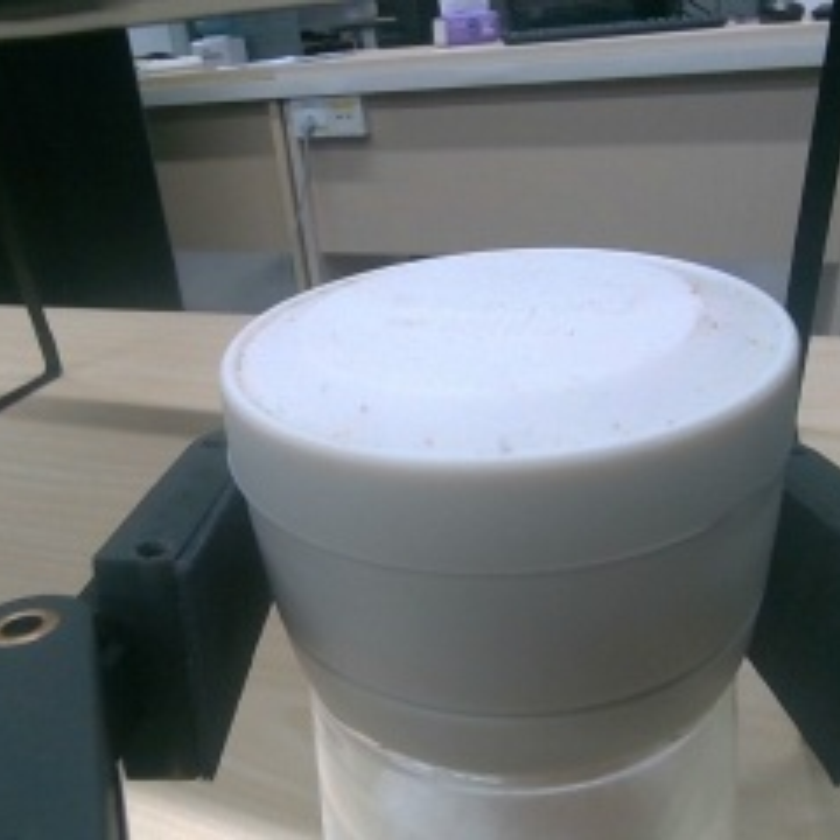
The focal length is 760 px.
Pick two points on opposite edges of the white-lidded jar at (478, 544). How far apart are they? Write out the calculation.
Real size ~ 5.1 cm
Opposite edges: (260, 544), (771, 544)
Apparent size = 771 - 260 = 511 px
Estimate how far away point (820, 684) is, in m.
0.078
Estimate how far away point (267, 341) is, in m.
0.083
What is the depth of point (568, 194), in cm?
151.8
